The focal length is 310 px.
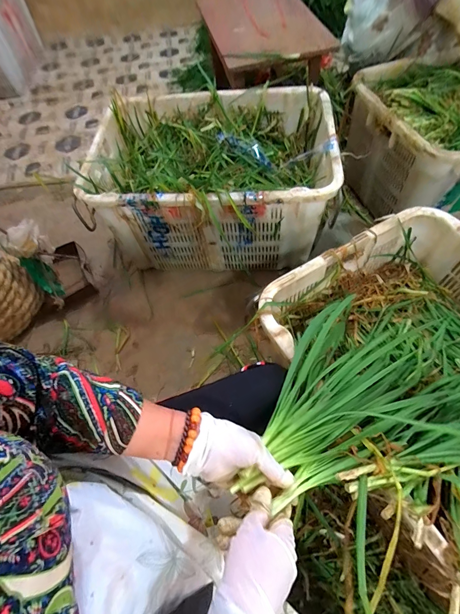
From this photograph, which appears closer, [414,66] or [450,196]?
[450,196]

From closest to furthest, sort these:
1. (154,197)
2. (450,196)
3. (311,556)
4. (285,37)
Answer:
(311,556) < (154,197) < (450,196) < (285,37)

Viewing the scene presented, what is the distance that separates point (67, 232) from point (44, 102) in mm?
1559

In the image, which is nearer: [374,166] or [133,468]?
[133,468]

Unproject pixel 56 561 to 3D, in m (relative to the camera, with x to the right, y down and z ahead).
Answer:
(-0.105, 0.153, 0.187)

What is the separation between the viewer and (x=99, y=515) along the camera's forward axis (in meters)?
0.28

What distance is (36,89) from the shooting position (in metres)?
2.17

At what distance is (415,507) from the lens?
39.3cm

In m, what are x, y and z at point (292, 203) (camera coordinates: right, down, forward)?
(0.157, -0.258, 0.782)

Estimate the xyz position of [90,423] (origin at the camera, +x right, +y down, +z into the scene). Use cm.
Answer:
(-13.8, 11.4, 30.7)

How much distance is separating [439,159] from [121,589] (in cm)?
102.7

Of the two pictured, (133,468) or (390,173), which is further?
(390,173)

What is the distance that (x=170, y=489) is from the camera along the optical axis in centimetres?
37.6

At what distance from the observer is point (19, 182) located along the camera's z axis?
151.7cm

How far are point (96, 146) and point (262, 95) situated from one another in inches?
22.63

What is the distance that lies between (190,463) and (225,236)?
27.74 inches

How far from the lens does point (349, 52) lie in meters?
1.25

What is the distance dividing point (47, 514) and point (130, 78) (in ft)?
8.95

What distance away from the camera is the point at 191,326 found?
100.3 centimetres

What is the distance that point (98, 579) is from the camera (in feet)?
0.80

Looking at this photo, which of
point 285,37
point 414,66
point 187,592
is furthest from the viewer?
point 285,37

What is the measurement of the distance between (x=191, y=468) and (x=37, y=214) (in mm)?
1595

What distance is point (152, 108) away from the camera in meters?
1.12
